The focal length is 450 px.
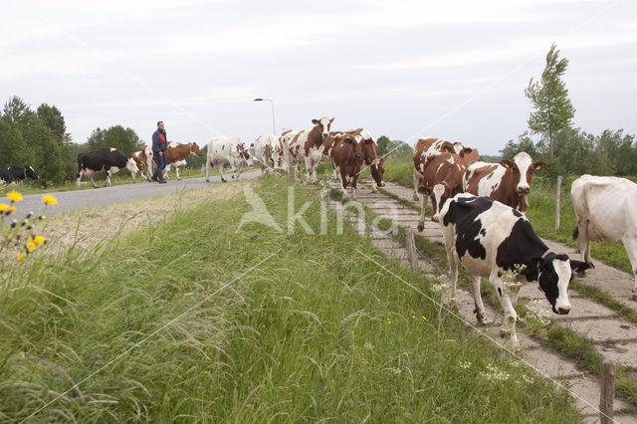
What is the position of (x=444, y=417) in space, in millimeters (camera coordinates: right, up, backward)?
(833, -1360, -3006)

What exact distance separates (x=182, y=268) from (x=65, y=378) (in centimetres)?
195

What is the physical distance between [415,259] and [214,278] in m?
3.70

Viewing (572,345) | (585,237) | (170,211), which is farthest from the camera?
(585,237)

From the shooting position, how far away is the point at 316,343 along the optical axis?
3.91m

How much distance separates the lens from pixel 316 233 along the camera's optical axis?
774 centimetres

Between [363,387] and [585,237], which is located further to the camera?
[585,237]

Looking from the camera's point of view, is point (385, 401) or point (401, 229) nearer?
point (385, 401)

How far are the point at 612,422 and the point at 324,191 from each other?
32.2 feet

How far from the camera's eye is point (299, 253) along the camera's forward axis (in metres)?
6.55

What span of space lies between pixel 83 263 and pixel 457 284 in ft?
18.0

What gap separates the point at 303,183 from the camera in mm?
15898

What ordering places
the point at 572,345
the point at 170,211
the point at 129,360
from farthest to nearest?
the point at 170,211 → the point at 572,345 → the point at 129,360

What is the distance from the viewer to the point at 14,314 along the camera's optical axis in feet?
9.49

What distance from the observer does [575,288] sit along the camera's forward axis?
7285mm

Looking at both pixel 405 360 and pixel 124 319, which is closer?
pixel 124 319

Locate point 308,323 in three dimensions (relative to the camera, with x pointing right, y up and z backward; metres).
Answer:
(-0.10, -1.03, -4.20)

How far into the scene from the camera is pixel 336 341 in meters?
3.89

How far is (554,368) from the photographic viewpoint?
4746mm

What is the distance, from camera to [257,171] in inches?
1407

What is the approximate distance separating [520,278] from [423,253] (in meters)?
3.66

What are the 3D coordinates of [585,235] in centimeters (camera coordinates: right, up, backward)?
(476, -42, -809)

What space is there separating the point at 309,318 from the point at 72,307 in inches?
75.4
